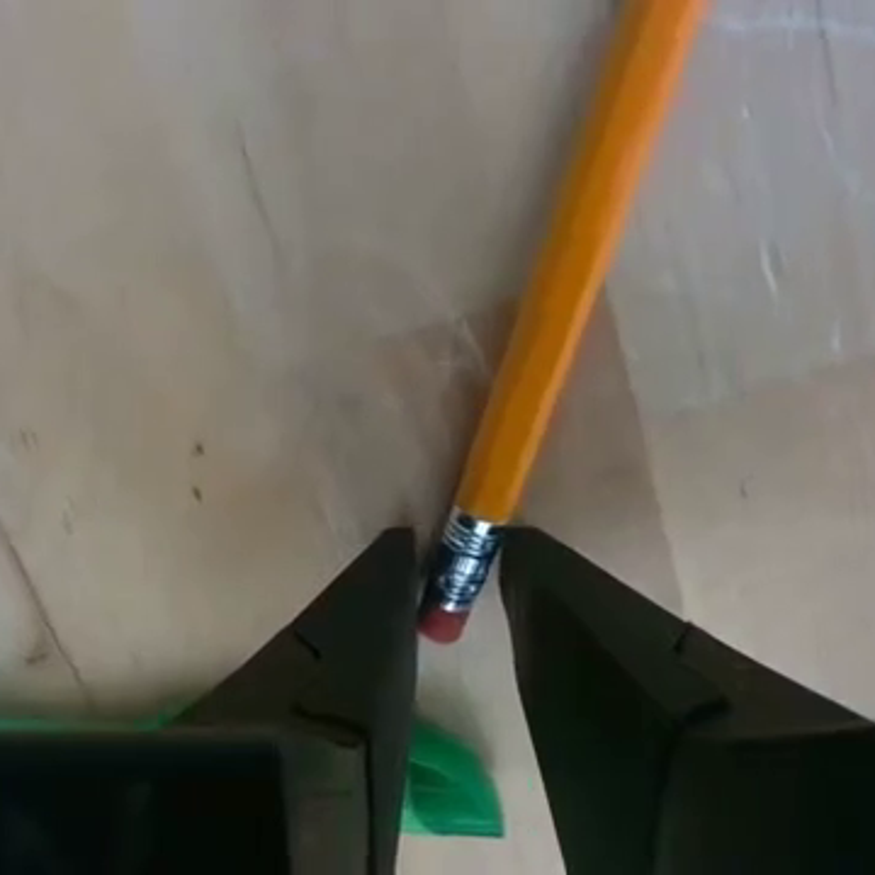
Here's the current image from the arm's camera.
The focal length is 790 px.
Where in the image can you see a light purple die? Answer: I can't spot any light purple die.
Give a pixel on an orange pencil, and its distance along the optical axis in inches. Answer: column 569, row 263, 4 inches
